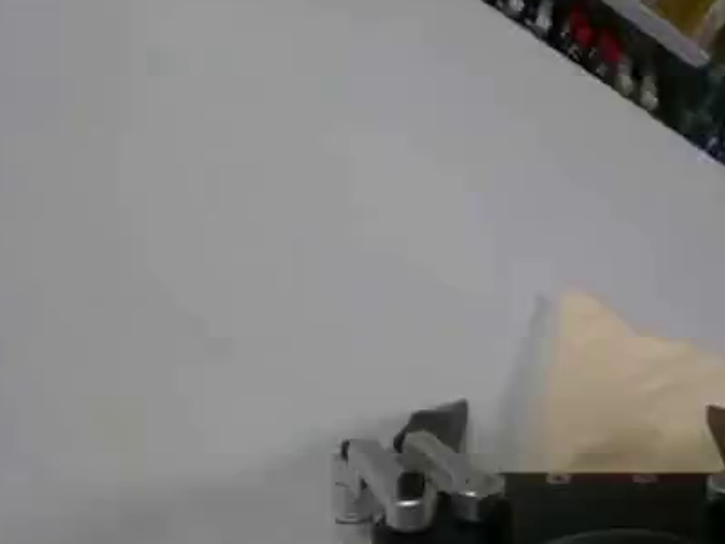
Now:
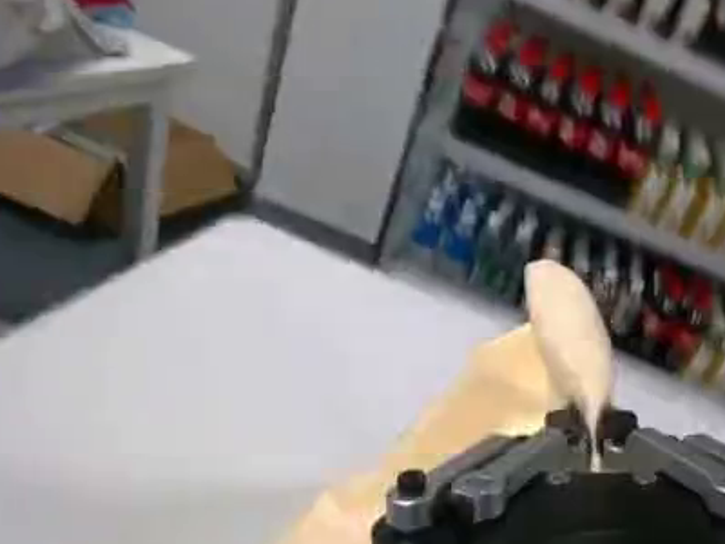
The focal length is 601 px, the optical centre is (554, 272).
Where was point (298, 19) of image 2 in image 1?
out of view
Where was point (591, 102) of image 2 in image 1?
out of view
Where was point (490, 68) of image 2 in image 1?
out of view
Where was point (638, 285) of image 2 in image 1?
[545, 22]
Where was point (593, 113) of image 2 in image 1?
out of view
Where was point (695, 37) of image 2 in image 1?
out of view
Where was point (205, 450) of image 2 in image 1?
out of view
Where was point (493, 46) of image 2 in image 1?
out of view
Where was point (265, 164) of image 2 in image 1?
out of view
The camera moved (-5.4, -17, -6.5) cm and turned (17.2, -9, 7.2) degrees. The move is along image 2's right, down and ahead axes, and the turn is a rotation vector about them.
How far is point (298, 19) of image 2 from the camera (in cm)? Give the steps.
In image 1: out of view, so can't triangulate
Depth by eye ≈ 183.7 cm
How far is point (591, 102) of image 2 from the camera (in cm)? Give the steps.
In image 1: out of view, so can't triangulate
Depth by eye ≈ 129.1 cm
